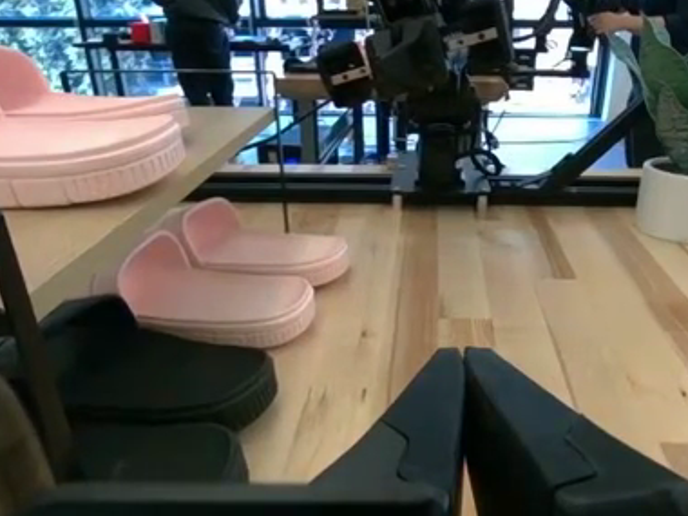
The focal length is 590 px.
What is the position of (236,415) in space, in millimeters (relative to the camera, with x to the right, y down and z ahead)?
(-62, 92, 349)

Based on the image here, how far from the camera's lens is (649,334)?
1.431 feet

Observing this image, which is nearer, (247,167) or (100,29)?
(247,167)

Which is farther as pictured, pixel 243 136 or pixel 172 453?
pixel 243 136

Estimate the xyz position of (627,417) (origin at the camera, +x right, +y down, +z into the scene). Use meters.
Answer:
(0.179, 0.101, 0.348)

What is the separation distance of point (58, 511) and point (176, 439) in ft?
1.001

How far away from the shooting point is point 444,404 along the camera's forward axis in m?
0.078

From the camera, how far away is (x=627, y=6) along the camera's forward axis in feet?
6.540

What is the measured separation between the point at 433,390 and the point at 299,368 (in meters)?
0.348

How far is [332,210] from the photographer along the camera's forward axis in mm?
754

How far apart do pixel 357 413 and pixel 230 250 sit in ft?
0.856

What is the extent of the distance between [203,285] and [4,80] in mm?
201

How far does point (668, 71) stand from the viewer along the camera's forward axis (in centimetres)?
55.6

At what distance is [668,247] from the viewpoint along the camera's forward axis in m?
0.593

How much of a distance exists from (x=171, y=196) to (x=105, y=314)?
0.118 metres

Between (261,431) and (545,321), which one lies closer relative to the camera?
(261,431)

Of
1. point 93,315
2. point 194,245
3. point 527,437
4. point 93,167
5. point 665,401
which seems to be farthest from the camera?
point 194,245

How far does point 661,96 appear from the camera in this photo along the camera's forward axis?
57.2cm

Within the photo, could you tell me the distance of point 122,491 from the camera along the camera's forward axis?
38 mm

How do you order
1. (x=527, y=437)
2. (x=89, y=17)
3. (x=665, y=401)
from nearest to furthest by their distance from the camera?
(x=527, y=437), (x=665, y=401), (x=89, y=17)

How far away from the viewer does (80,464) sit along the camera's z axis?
306mm

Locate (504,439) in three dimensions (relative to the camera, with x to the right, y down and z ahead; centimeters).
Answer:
(2.1, 2.4, 7.4)

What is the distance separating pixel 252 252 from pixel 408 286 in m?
0.152
